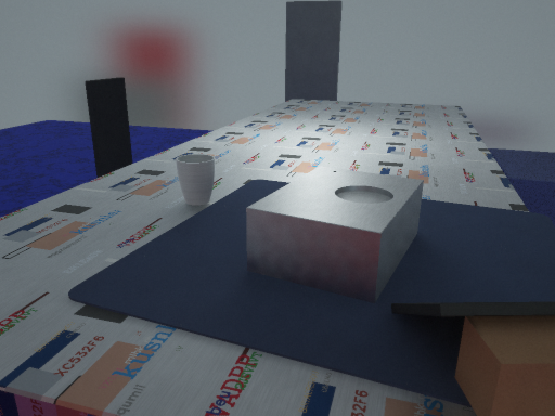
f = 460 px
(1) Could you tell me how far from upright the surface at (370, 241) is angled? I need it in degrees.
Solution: 0
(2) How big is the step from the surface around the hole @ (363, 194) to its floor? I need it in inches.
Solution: 0.2
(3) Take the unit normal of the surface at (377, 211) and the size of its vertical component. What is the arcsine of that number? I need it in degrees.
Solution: 90
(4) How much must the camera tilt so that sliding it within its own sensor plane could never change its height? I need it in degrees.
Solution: 70
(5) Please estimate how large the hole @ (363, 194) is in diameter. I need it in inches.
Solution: 2.1
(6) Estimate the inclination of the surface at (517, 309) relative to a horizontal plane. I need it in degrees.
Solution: 59
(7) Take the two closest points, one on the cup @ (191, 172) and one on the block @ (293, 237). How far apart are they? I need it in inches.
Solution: 5.2
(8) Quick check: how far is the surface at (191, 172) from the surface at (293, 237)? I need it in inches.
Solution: 8.7
